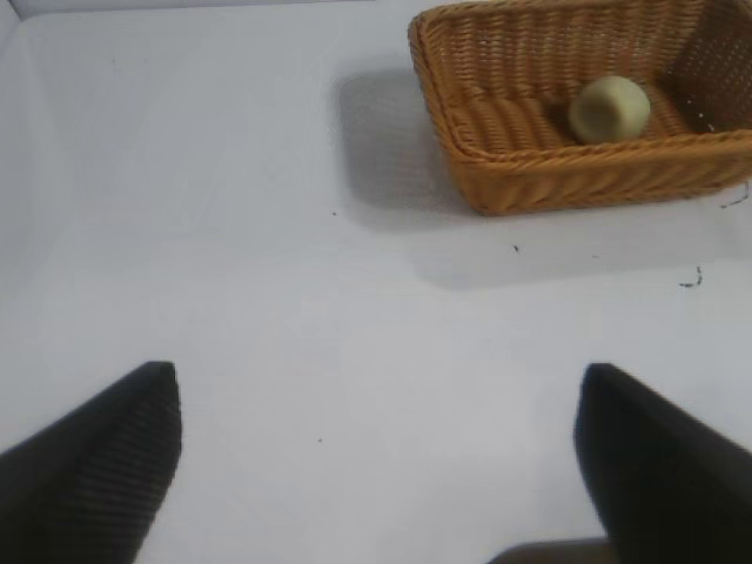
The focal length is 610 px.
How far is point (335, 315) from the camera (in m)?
0.385
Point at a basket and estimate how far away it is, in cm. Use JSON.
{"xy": [564, 176], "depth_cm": 38.0}
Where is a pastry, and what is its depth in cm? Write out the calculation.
Pixel: (610, 108)
Edges: (569, 112), (649, 106)
Apparent span = √((649 − 569)² + (112 − 106)²) = 80 px
Real span ≈ 5.6 cm
Depth = focal length × real span ÷ apparent span = 610 × 5.6 ÷ 80 = 42.7 cm
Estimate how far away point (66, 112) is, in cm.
50.8
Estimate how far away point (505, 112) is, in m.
0.492
